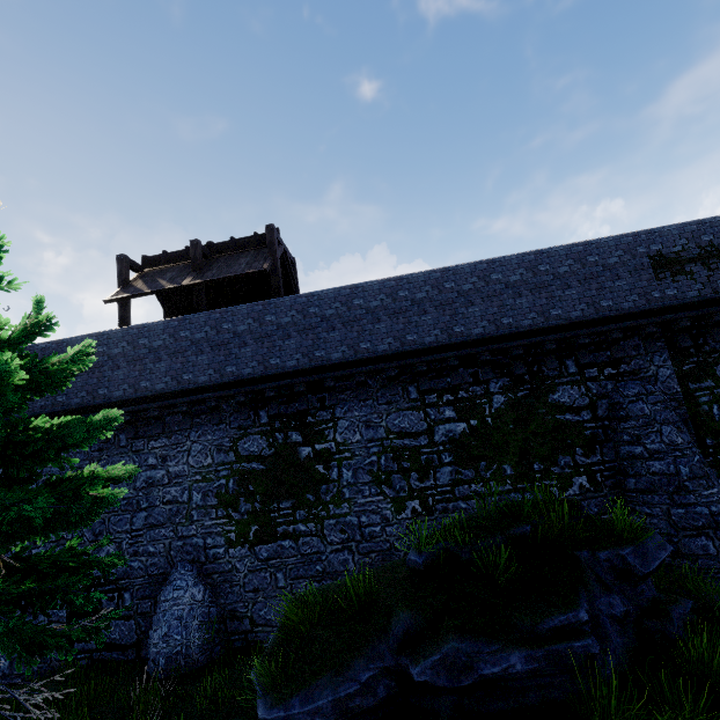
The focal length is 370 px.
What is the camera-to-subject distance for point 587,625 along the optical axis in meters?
5.69

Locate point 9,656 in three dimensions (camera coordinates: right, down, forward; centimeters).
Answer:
(-488, 413, 519)

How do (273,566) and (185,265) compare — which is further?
(185,265)

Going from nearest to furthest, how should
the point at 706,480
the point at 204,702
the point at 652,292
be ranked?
the point at 204,702, the point at 706,480, the point at 652,292

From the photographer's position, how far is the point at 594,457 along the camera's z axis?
11.0m

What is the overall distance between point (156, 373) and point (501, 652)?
39.4ft

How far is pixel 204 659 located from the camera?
10519 millimetres

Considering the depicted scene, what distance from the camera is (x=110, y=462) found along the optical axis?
12638mm

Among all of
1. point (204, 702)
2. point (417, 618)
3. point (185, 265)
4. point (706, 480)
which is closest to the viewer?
point (417, 618)

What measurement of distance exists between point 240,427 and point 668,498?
12406mm

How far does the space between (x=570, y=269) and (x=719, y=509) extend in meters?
7.42

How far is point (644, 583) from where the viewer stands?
7088 mm

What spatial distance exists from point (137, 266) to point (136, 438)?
709 cm

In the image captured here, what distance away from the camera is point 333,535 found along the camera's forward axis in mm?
11450

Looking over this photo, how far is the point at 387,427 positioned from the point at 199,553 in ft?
23.5

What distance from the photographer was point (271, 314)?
1244 cm

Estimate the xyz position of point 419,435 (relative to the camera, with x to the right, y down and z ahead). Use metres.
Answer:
(1.88, 2.40, 11.70)

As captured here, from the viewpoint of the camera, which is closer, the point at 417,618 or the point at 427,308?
the point at 417,618

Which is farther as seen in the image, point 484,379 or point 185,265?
point 185,265

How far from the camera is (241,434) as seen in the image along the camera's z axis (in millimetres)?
12329

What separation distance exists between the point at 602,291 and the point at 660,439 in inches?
179

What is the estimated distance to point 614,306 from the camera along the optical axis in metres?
11.3

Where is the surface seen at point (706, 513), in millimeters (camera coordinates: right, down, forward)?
(8590, 3801, 9128)
